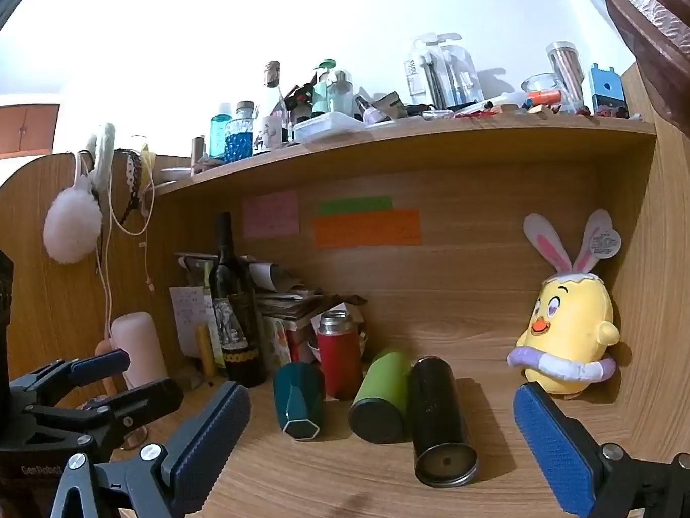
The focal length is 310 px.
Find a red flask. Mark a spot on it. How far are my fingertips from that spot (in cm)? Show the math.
Where the fingertips would meet: at (383, 383), depth ≈ 12.9 cm
Red flask: at (337, 335), depth ≈ 43.1 cm
Forward = object depth - fingertip depth = 43.1 - 12.9 = 30.2 cm
Right of the fingertips ≈ -6.2 cm
Down from the fingertips ≈ 1.7 cm
Distance = √(forward² + right² + down²) = √(30.2² + (-6.2)² + 1.7²) = 30.9 cm
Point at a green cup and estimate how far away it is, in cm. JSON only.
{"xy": [377, 415], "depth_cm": 34.1}
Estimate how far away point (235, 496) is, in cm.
25.3
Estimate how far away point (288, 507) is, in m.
0.25
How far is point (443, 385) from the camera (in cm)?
36.6
